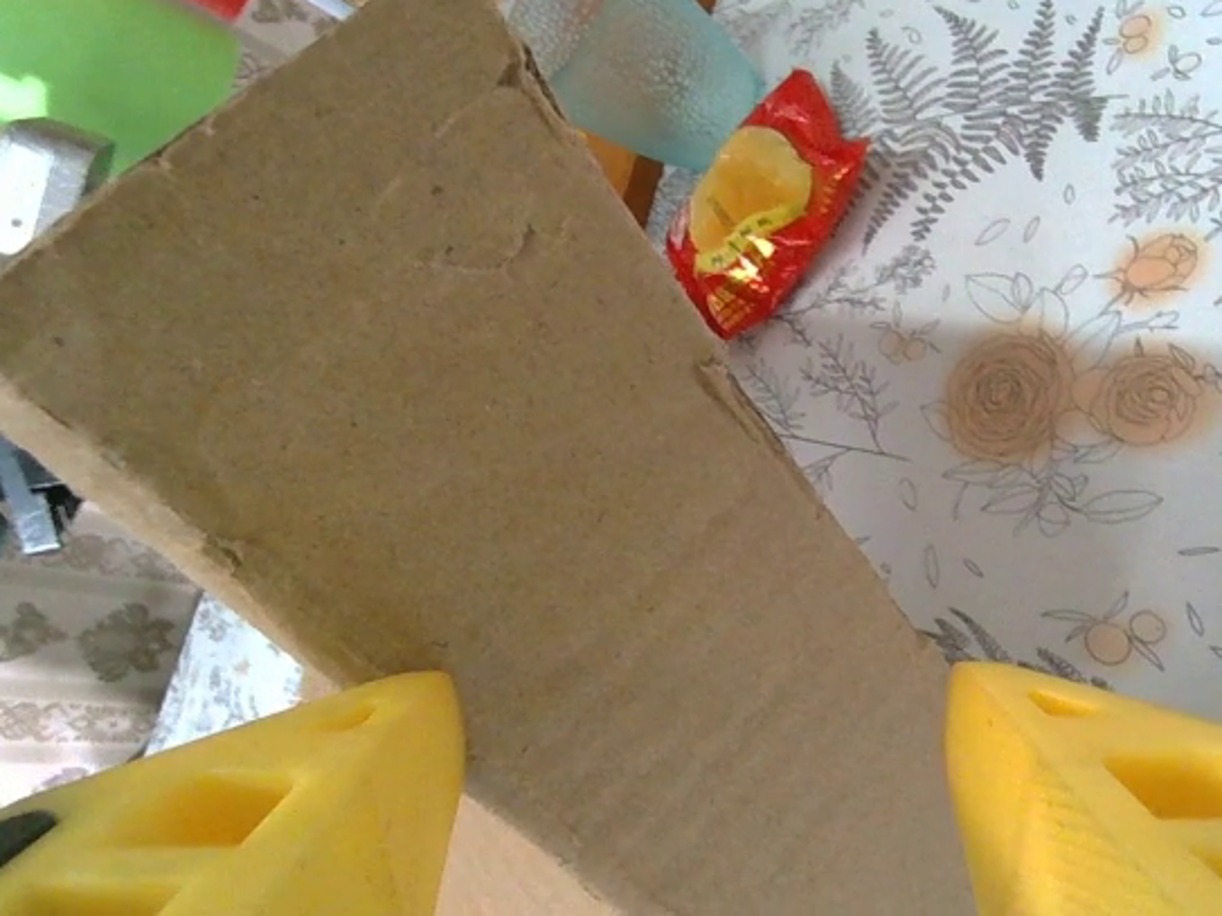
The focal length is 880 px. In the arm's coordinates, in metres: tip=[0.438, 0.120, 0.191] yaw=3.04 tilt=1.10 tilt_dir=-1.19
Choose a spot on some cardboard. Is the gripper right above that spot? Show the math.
Cardboard: pixel (365, 352)
Where the gripper would land: (1196, 763)
Offset right in the image ≈ -0.002 m
Offset up in the image ≈ 0.028 m
Image right, in the arm's axes = (cos(yaw), sin(yaw)) = (cos(3.04), sin(3.04)) = (-0.995, 0.101)
Image up, in the arm's axes = (-sin(yaw), cos(yaw)) = (-0.101, -0.995)
Move = offset right × image right + offset up × image up = -0.002 × (-0.995, 0.101) + 0.028 × (-0.101, -0.995) = (-0.001, -0.028) m
Target = tip + move = (0.438, 0.120) + (-0.001, -0.028) = (0.437, 0.092) m
Length of the move = √((-0.001)² + (-0.028)²) = 0.028 m
Lined up (within 0.02 m)? 0.028 ≥ 0.02, so no
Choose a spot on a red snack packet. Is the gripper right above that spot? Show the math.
Red snack packet: pixel (777, 190)
Where the gripper would land: (1196, 763)
Offset right in the image ≈ -0.092 m
Offset up in the image ≈ 0.212 m
Image right, in the arm's axes = (cos(yaw), sin(yaw)) = (cos(3.04), sin(3.04)) = (-0.995, 0.101)
Image up, in the arm's axes = (-sin(yaw), cos(yaw)) = (-0.101, -0.995)
Move = offset right × image right + offset up × image up = -0.092 × (-0.995, 0.101) + 0.212 × (-0.101, -0.995) = (0.070, -0.220) m
Target = tip + move = (0.438, 0.120) + (0.070, -0.220) = (0.508, -0.100) m
Length of the move = √(0.070² + (-0.220)²) = 0.231 m
Lined up (within 0.02 m)? 0.231 ≥ 0.02, so no
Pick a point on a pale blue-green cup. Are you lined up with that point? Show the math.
Pale blue-green cup: pixel (642, 70)
Where the gripper would land: (1196, 763)
Offset right in the image ≈ -0.113 m
Offset up in the image ≈ 0.250 m
Image right, in the arm's axes = (cos(yaw), sin(yaw)) = (cos(3.04), sin(3.04)) = (-0.995, 0.101)
Image up, in the arm's axes = (-sin(yaw), cos(yaw)) = (-0.101, -0.995)
Move = offset right × image right + offset up × image up = -0.113 × (-0.995, 0.101) + 0.250 × (-0.101, -0.995) = (0.087, -0.260) m
Target = tip + move = (0.438, 0.120) + (0.087, -0.260) = (0.525, -0.140) m
Length of the move = √(0.087² + (-0.260)²) = 0.274 m
Lined up (within 0.02 m)? 0.274 ≥ 0.02, so no
